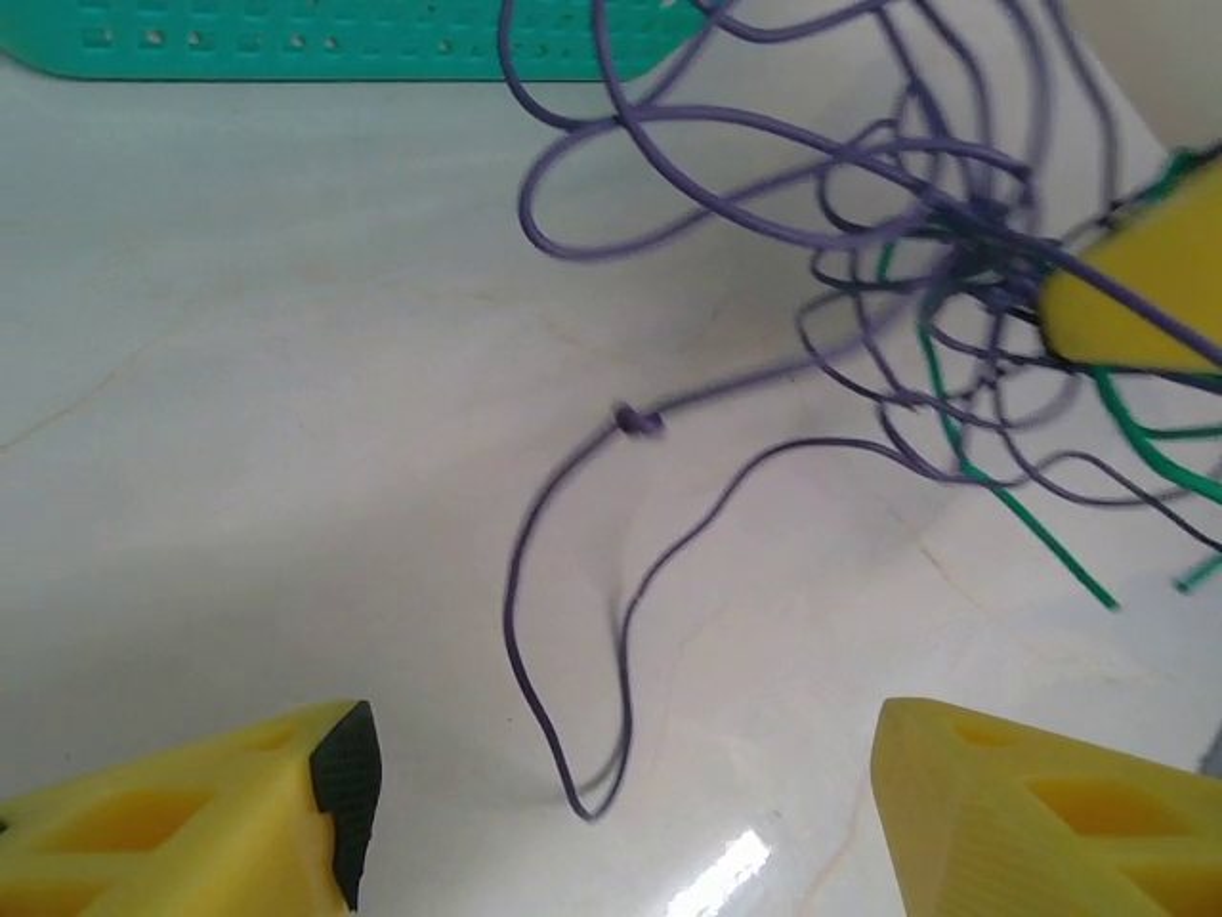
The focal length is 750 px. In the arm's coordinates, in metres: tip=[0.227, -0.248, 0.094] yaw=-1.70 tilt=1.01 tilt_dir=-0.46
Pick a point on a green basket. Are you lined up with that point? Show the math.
Green basket: pixel (90, 39)
Going straight down, the gripper lands at: (450, 779)
Offset right in the picture: about -0.100 m
Offset up in the picture: about 0.144 m
Picture right, in the arm's axes = (cos(yaw), sin(yaw)) = (cos(-1.70), sin(-1.70)) = (-0.129, -0.992)
Picture up, in the arm's axes = (-sin(yaw), cos(yaw)) = (0.992, -0.129)
Move = offset right * picture right + offset up * picture up = -0.100 * (-0.129, -0.992) + 0.144 * (0.992, -0.129) = (0.156, 0.081) m
Target = tip + move = (0.227, -0.248) + (0.156, 0.081) = (0.383, -0.167) m
Distance to move = sqrt(0.156^2 + 0.081^2) = 0.176 m
Lined up (within 0.02 m)? 0.176 >= 0.02, so no
